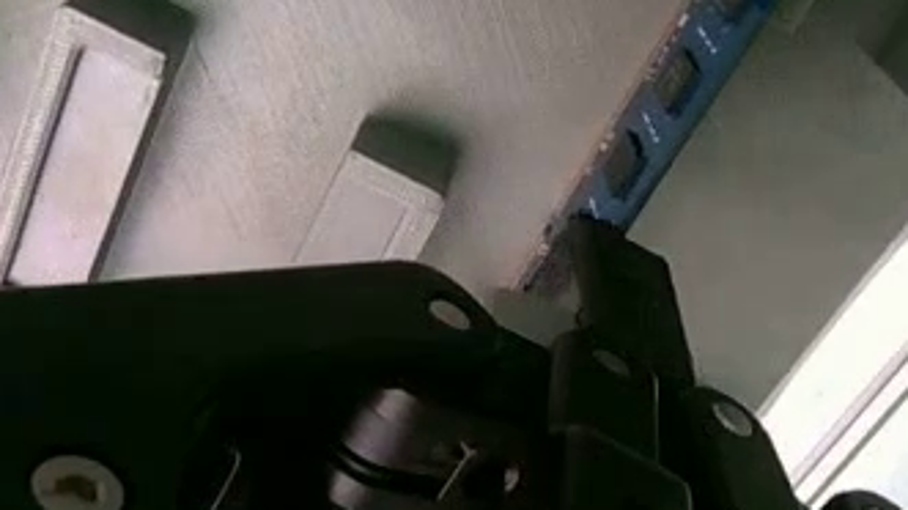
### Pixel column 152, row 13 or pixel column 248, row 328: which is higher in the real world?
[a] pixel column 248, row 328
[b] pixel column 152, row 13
a

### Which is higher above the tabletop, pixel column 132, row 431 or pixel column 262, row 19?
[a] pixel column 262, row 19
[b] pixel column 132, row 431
b

